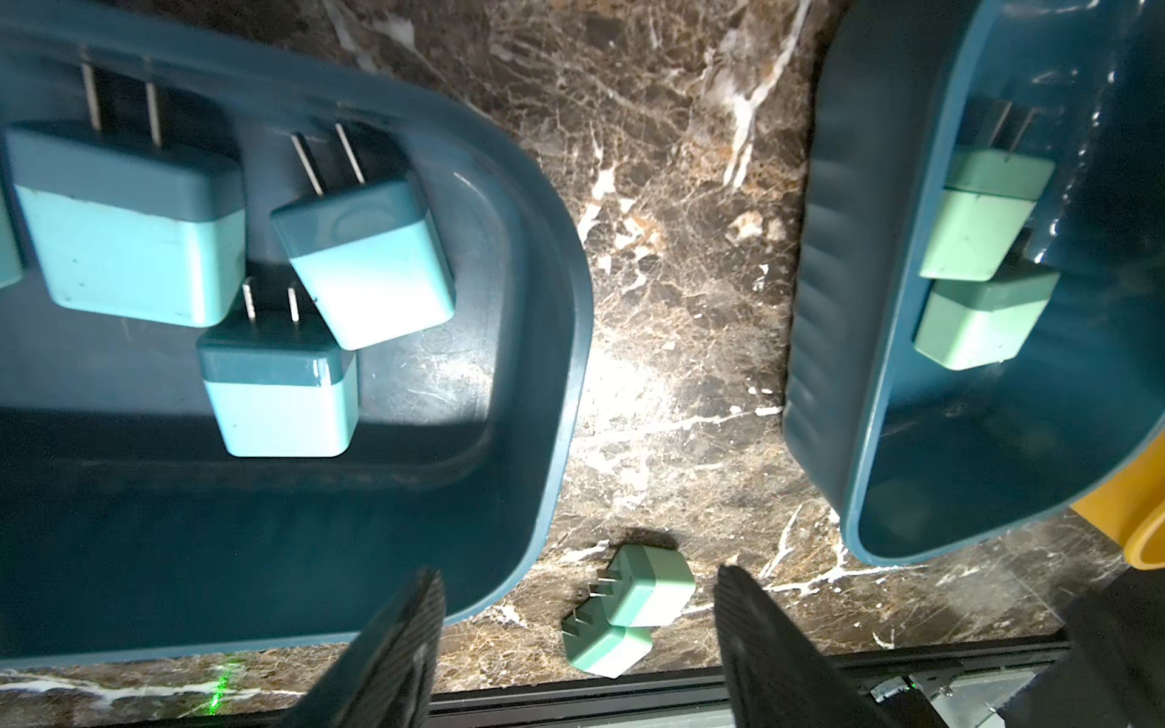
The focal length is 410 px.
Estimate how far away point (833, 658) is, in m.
0.39
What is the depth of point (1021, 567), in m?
0.39
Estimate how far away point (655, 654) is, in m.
0.32
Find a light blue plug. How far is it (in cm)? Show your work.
Pixel: (361, 244)
Edges: (302, 283), (439, 241)
Size in the image = √((439 − 302)² + (283 − 241)²) = 143 px
Physical size ≈ 4.2 cm
Distance = focal length × physical size ÷ size in the image = 410 × 4.2 ÷ 143 = 12.0 cm
